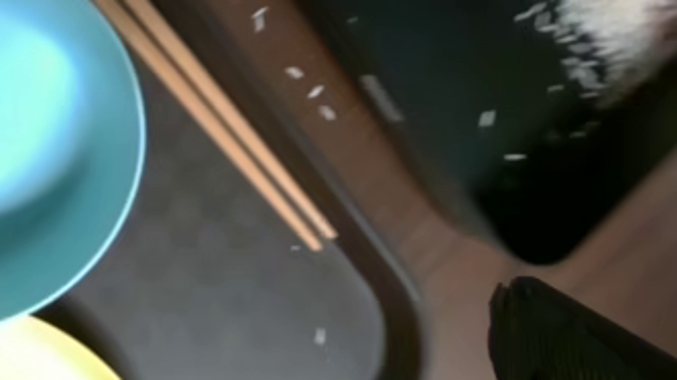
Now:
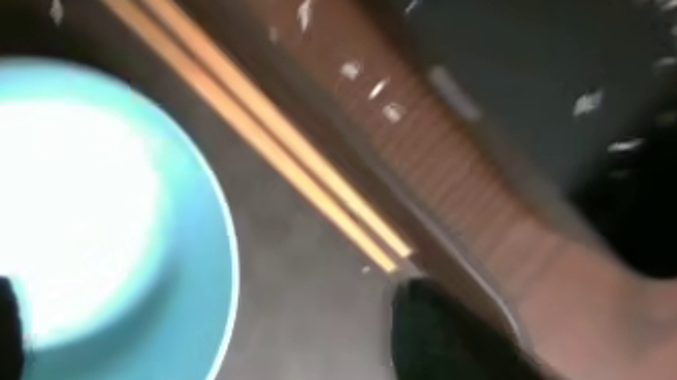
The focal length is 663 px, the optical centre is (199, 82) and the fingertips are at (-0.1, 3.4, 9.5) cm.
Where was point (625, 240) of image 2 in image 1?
[511, 236]
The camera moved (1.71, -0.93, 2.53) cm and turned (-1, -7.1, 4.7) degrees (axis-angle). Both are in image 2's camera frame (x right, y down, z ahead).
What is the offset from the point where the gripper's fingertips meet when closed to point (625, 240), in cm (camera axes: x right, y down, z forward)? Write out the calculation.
Same point in image 1: (511, 236)
Lens distortion: small
Corrected for the turn = (511, 236) rotated by (1, 7.1, -4.7) degrees = (629, 203)
Shift in y = 203 - 240 = -37 px
Pixels from centre = 203 - 82 = 121 px
Depth = (focal length * move down - pixels from centre * move ahead) / shift = (663 * (-0.93) - 121 * 2.53) / (-37) = (-616.59 - 306.13) / (-37) = -922.72 / (-37) = 24.9 cm
Right of the camera ~ 16.2 cm
Down from the camera ~ 6.0 cm
From the fingertips = (right, down, depth) - fingertips = (16.2, 6.0, 24.9) - (-0.1, 3.4, 9.5) = (16.3, 2.6, 15.4) cm
Would the fingertips close on that exact spot? no
